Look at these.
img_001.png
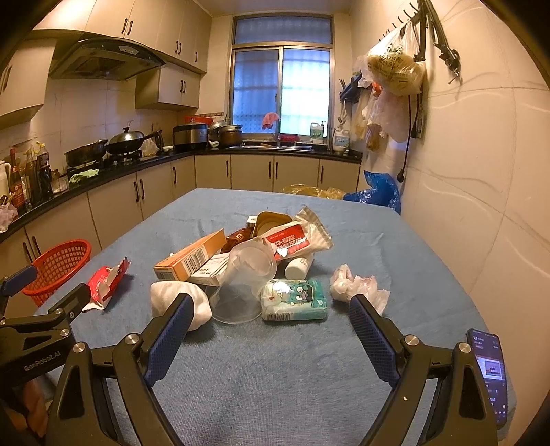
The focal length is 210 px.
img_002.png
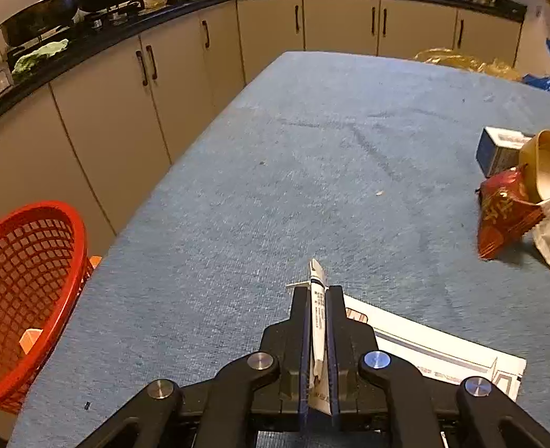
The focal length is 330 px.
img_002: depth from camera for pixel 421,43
123 centimeters
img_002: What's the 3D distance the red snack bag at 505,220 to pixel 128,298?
24 centimeters
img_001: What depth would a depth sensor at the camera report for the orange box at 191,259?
24 centimeters
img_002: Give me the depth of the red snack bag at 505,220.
17 centimeters
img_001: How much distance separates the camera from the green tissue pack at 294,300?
24 centimeters
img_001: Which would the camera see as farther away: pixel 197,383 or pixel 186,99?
pixel 186,99
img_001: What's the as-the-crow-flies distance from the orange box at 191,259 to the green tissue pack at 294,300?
13 centimeters
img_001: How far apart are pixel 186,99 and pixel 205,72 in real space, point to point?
46 centimeters
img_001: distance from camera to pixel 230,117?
208 centimeters
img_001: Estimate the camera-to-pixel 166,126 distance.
187 centimeters
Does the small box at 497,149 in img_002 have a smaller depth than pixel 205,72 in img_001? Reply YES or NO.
YES
